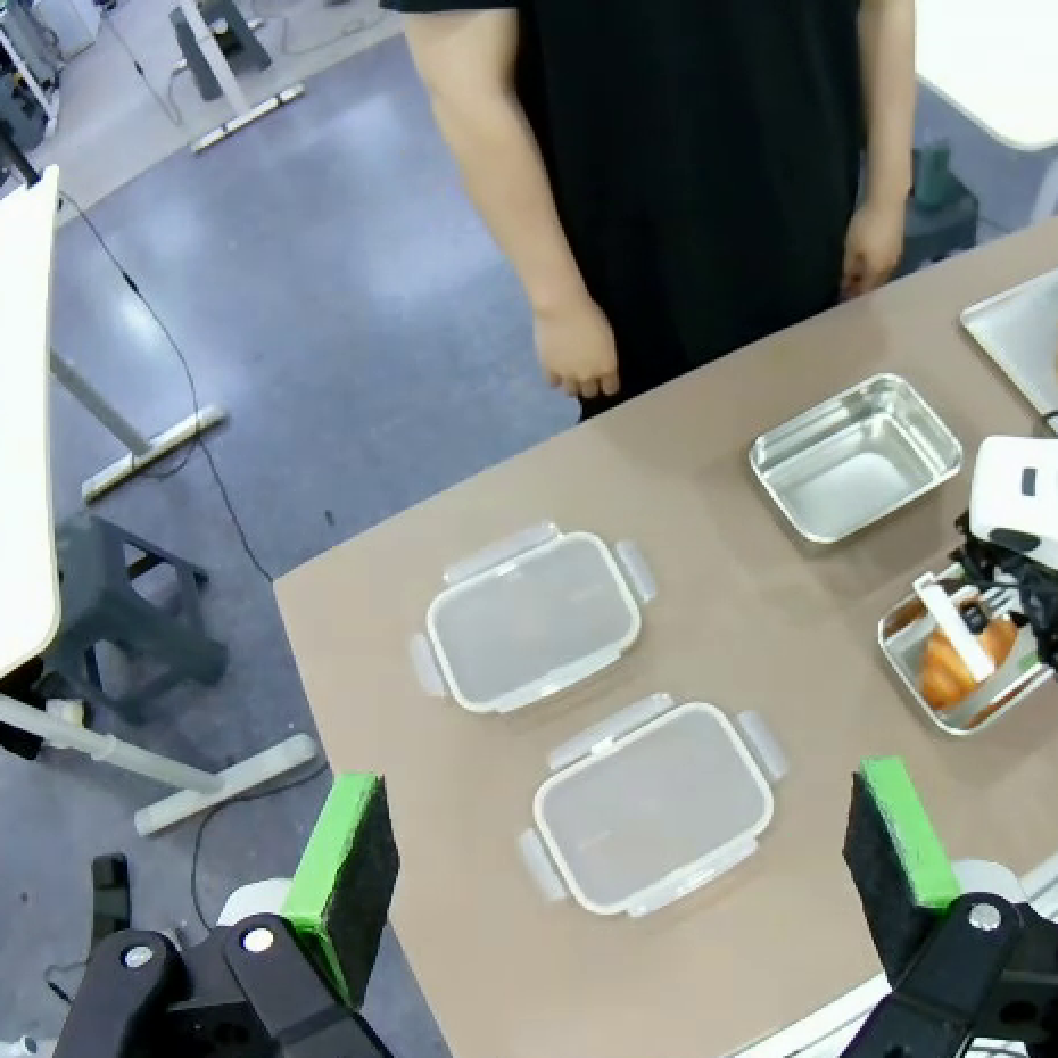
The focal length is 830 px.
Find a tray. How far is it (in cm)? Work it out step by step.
Position in the image: (874, 449)
Opposite edges: (826, 400), (887, 515)
Apparent span = √((887 − 826)² + (515 − 400)²) = 130 px
Actual span ≈ 12.6 cm
Depth = focal length × actual span / apparent span = 830 × 12.6 / 130 = 80.4 cm
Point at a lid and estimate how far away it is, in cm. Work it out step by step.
Position in the image: (665, 806)
Opposite edges: (558, 867), (748, 755)
Apparent span = √((748 − 558)² + (867 − 755)²) = 221 px
Actual span ≈ 19.0 cm
Depth = focal length × actual span / apparent span = 830 × 19.0 / 221 = 71.4 cm
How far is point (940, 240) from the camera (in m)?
1.560
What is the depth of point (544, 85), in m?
0.633
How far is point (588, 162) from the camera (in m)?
0.696
